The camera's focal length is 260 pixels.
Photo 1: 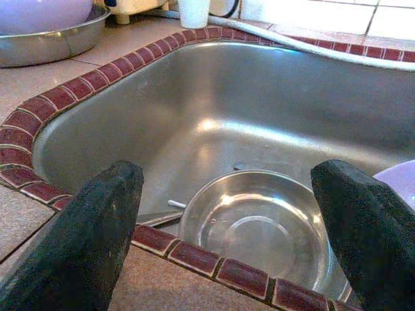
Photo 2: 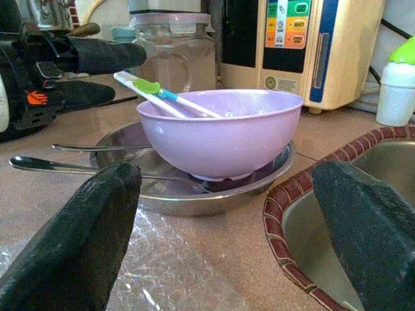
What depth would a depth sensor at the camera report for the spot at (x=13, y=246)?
180 mm

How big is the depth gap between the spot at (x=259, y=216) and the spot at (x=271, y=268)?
42 mm

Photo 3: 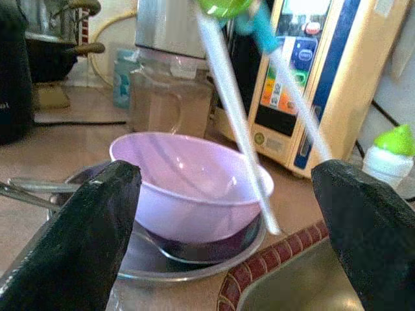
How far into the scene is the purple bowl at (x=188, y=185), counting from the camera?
275 mm

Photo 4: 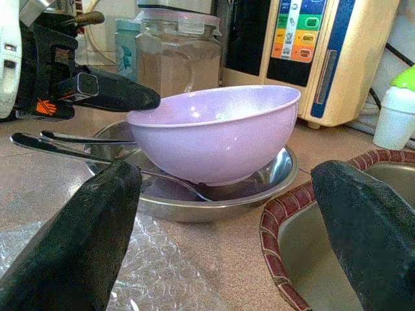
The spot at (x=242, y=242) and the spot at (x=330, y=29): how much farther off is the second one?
148 mm

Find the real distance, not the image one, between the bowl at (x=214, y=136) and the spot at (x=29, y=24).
133 mm

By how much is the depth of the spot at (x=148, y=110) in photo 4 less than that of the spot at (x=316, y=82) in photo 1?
104 mm

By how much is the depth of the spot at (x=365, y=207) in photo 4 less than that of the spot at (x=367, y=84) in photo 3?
277 mm

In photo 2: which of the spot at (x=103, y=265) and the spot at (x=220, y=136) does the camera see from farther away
the spot at (x=220, y=136)

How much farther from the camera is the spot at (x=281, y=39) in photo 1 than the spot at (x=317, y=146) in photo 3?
206 mm

